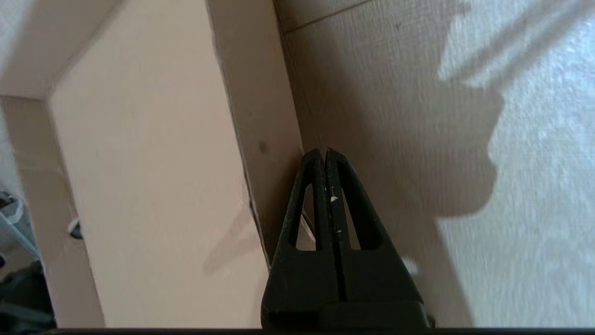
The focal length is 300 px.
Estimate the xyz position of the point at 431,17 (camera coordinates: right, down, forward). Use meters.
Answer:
(0.065, -0.074, 0.145)

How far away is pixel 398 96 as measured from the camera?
16.7 cm

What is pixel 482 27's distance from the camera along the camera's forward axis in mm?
136

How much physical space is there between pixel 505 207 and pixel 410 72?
90mm

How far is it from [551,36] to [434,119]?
0.189 feet

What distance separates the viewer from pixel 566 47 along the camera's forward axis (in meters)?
0.125

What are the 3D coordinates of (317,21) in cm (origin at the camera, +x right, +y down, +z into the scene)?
(1.1, -8.7, 17.8)

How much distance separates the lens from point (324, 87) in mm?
188

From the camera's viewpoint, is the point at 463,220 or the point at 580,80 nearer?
the point at 580,80

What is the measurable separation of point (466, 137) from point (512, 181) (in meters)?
0.033

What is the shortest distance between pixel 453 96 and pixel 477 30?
1.23 inches

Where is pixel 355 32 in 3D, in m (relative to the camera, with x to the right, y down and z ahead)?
(0.032, -0.075, 0.166)

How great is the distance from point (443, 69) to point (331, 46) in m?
0.064

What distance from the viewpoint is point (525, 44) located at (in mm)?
130

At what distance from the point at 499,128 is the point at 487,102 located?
15 millimetres

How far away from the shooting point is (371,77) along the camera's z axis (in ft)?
0.558

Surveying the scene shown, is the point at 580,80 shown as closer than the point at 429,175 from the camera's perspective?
Yes

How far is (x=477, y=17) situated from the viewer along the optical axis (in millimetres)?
136

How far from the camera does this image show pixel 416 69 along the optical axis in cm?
15.7

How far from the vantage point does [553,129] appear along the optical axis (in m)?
0.137
